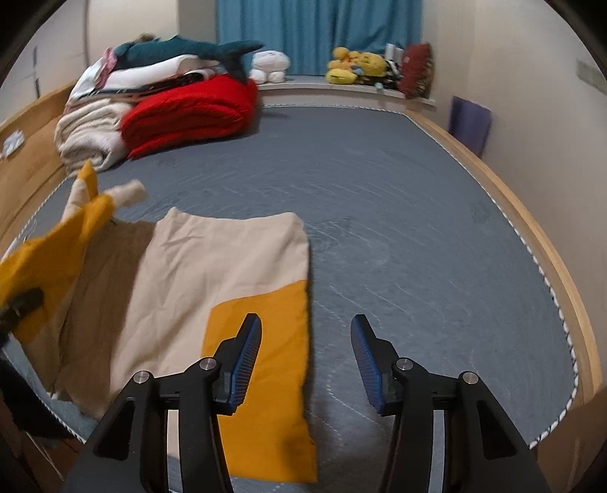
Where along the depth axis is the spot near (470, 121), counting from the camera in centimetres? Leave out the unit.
81.9
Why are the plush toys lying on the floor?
The plush toys by the window aren't on the floor; they are sitting on the ledge at the back.
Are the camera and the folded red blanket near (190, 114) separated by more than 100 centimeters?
No
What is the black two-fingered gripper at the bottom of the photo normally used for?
It is normally used for grasping and holding objects.
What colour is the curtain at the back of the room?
The curtain is blue.
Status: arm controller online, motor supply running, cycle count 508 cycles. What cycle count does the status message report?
The status message reports a cycle count of 508 cycles.
